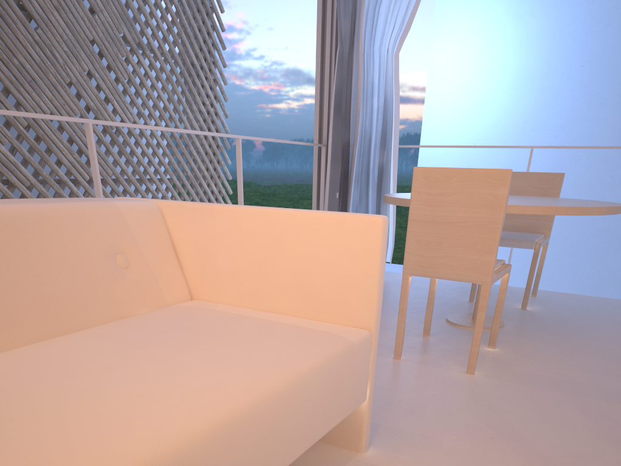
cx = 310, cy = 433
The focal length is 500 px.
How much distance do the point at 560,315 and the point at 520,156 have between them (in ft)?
21.8

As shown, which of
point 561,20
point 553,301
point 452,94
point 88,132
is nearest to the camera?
point 88,132

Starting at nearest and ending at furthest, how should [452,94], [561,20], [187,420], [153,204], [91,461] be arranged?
[91,461]
[187,420]
[153,204]
[561,20]
[452,94]

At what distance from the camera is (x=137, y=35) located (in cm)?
309

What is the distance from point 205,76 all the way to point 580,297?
11.5ft

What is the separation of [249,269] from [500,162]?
775 cm

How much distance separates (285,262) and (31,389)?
1.33ft

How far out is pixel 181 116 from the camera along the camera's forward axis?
3.59 metres

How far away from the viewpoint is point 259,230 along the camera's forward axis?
0.72 metres

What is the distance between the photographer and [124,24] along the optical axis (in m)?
2.98

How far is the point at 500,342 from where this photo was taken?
134 centimetres

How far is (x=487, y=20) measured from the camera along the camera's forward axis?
6.50m

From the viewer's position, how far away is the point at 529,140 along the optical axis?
678 cm

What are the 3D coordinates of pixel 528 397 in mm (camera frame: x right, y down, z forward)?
(443, -73, 1013)

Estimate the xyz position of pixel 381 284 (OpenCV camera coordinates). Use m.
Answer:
(0.10, -0.20, 0.68)

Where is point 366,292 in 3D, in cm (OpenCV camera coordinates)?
(8, -19, 68)

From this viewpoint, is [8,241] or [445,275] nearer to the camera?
[8,241]

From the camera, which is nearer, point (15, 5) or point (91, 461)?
point (91, 461)

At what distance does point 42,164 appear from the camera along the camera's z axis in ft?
9.03

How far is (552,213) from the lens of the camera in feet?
3.59

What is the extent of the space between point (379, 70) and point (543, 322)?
3.73 feet

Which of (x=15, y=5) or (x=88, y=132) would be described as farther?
(x=15, y=5)

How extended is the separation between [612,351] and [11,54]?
299 cm
